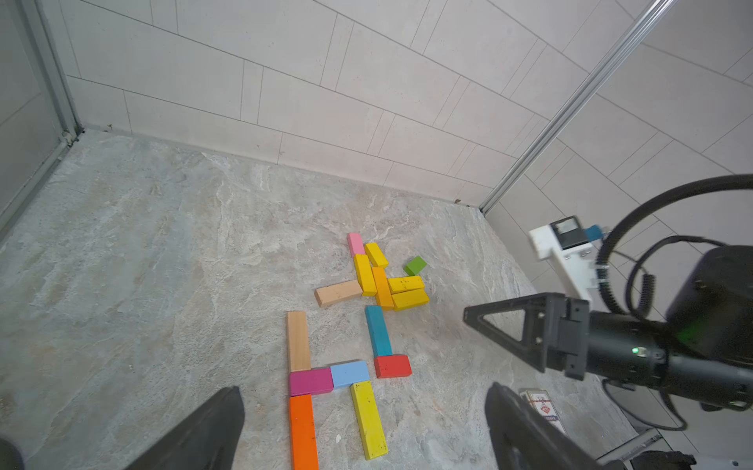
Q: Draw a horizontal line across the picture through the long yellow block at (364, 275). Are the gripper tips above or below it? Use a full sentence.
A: In the picture, the gripper tips are below the long yellow block at (364, 275).
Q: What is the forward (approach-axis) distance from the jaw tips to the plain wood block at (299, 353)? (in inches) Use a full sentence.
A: In the gripper's forward direction, the gap from the tips to the plain wood block at (299, 353) measures 8.2 inches.
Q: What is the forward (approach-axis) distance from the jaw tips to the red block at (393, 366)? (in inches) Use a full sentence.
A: In the gripper's forward direction, the gap from the tips to the red block at (393, 366) measures 9.3 inches.
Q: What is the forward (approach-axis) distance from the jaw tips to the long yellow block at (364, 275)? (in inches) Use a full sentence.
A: In the gripper's forward direction, the gap from the tips to the long yellow block at (364, 275) measures 14.9 inches.
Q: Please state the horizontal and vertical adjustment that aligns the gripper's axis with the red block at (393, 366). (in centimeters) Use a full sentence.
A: It's 4.5 centimeters to the right and 26.5 centimeters down in the gripper's frame.
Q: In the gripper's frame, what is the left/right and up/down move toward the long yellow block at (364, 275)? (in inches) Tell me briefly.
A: Move 0.1 inches to the left and 7.7 inches down.
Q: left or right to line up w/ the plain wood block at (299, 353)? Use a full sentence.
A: To reach the plain wood block at (299, 353), the hand has to go left.
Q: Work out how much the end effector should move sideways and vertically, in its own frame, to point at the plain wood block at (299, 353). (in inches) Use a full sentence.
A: The gripper should go 3.7 inches to the left and 8.2 inches down.
